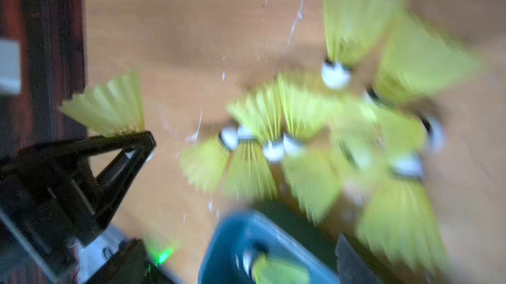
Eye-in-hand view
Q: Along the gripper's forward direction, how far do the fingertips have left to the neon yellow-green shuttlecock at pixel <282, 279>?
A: ~10.1cm
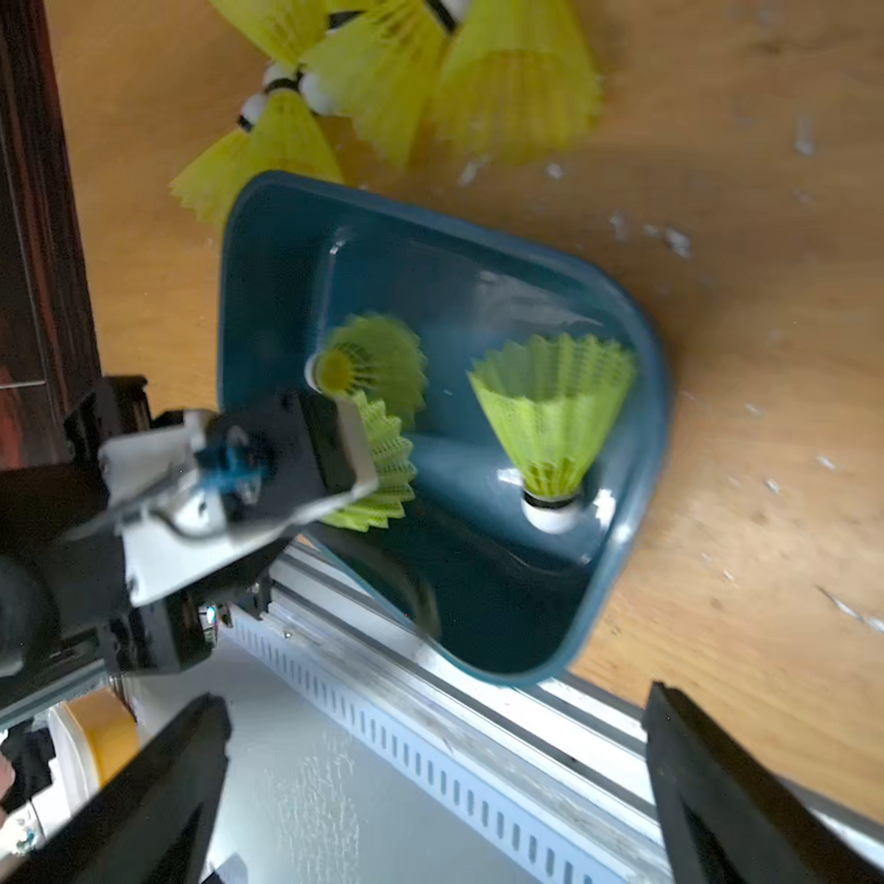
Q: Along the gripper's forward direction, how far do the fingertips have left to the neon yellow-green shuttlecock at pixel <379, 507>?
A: ~13.5cm
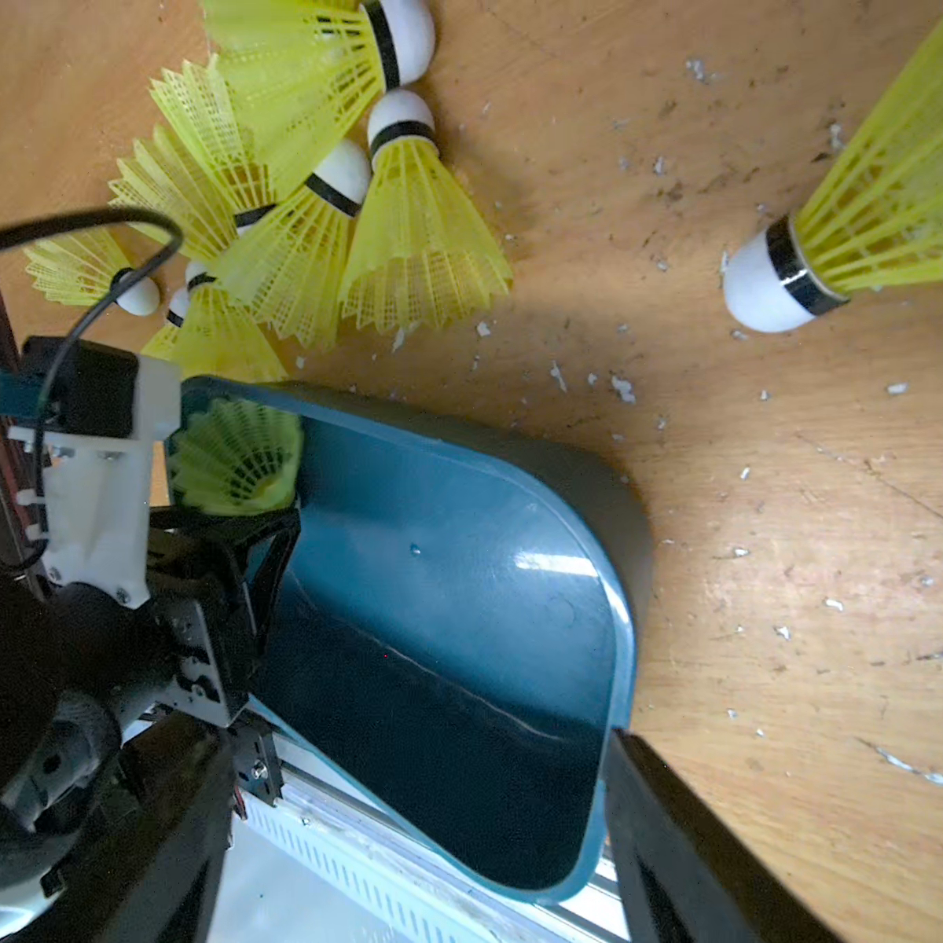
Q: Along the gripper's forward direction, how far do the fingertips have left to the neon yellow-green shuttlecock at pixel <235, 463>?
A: ~18.3cm
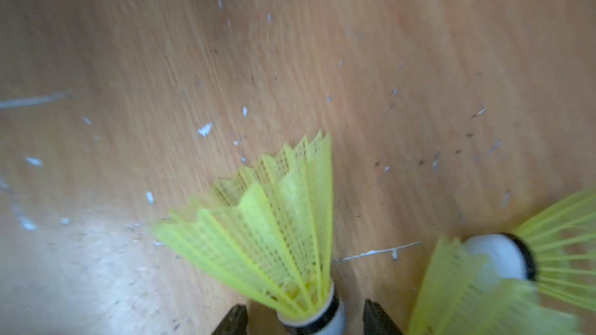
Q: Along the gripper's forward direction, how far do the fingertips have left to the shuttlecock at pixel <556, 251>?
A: ~2.2cm
